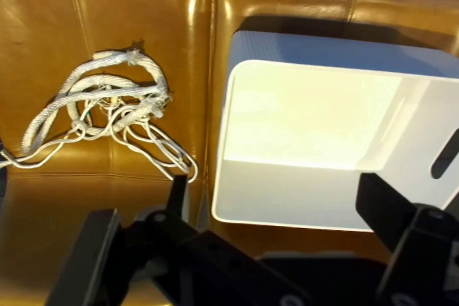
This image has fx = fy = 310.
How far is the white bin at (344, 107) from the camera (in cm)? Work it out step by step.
Actual size ≈ 31.9 cm
Edges: (346, 229), (363, 42)
Size in pixels = sqrt((363 - 346)^2 + (229 - 42)^2) = 188 px
Distance = focal length * actual size / size in pixels = 310 * 31.9 / 188 = 52.6 cm
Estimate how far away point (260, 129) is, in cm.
61.5
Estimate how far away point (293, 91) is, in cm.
56.7
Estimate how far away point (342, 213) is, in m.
0.586
